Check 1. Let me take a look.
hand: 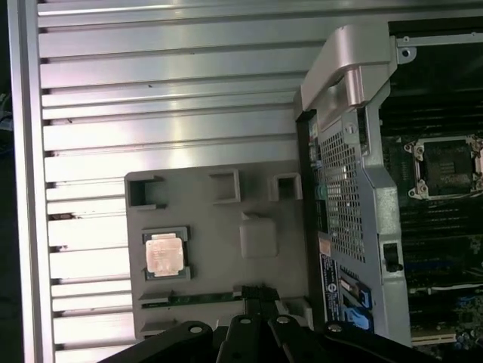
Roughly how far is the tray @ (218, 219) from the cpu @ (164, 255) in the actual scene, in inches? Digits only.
3.0
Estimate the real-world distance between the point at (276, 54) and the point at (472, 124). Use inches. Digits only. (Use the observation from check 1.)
10.1
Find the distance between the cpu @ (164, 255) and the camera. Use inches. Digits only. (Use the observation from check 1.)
13.7
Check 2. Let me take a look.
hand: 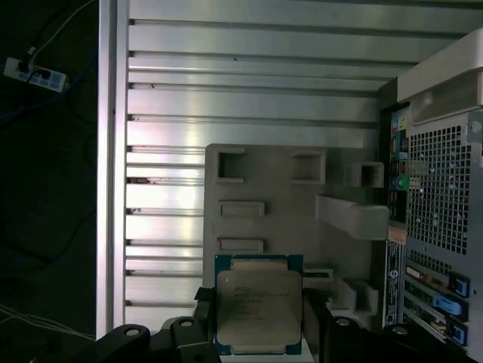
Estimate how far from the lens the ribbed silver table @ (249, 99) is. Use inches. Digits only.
14.7
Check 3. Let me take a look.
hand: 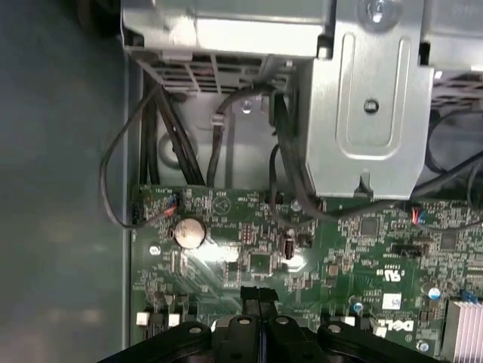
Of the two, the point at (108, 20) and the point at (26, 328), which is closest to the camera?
point at (26, 328)
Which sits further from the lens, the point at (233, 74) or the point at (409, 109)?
point at (233, 74)
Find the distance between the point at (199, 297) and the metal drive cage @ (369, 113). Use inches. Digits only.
6.5
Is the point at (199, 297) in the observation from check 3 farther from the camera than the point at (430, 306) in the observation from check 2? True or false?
false
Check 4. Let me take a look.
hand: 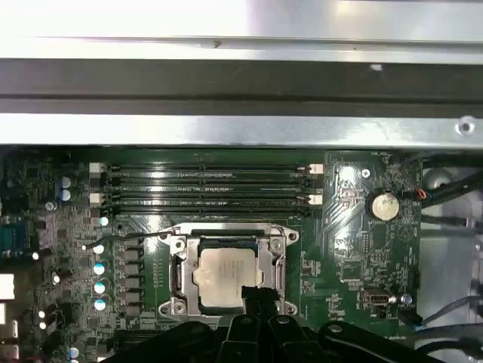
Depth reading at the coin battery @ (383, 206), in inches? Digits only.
8.6
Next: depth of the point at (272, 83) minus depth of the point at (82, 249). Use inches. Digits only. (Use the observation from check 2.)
-30.6
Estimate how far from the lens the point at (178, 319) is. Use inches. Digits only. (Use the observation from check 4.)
8.8
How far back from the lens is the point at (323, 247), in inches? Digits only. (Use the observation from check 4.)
8.8
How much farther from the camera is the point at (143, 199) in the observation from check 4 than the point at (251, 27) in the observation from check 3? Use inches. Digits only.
4.2
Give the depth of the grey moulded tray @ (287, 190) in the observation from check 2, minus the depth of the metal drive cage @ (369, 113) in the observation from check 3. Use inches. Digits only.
10.1
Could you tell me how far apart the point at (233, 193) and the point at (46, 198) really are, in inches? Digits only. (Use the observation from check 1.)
9.3
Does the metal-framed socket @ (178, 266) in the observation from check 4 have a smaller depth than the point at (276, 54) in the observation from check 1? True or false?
true
